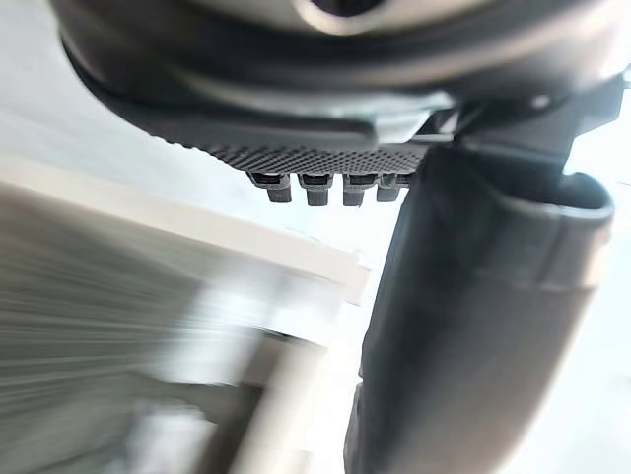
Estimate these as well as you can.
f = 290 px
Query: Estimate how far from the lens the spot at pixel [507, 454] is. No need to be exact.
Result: I'd say 2 in.
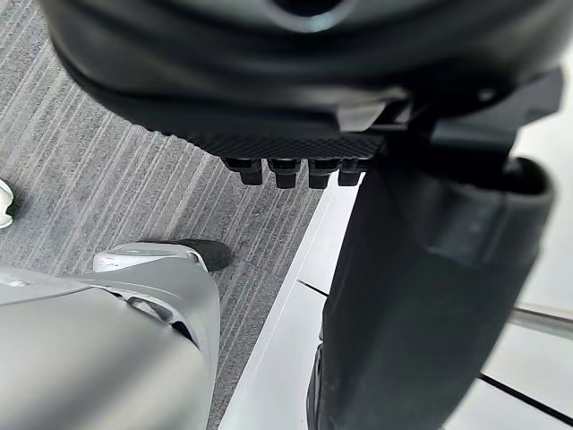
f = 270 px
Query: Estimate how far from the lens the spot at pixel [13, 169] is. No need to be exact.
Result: I'd say 20 in.
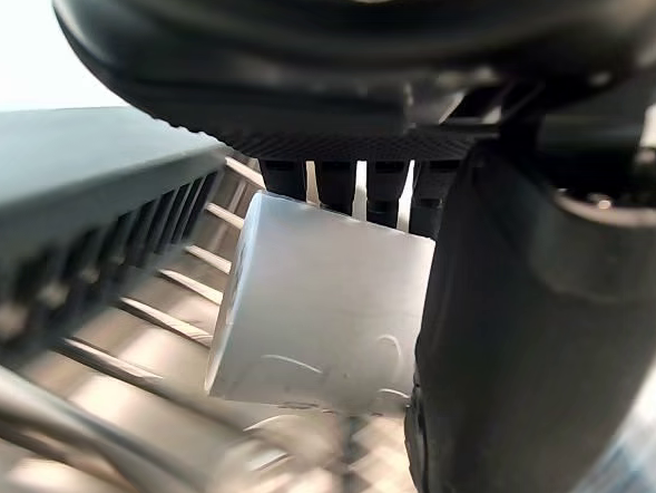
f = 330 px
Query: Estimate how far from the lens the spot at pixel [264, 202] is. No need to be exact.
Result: I'd say 4 in.
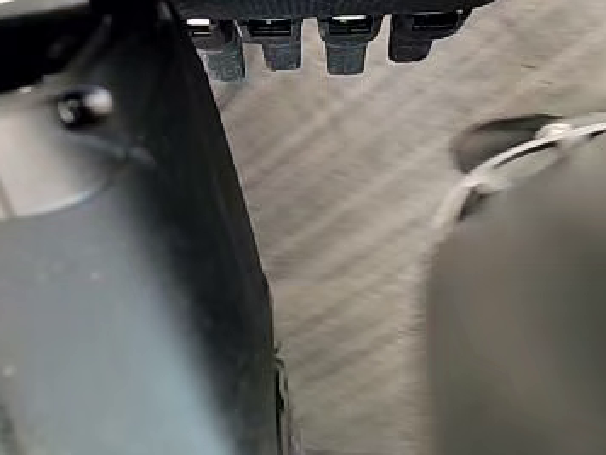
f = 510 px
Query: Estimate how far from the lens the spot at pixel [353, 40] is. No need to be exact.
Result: I'd say 5 in.
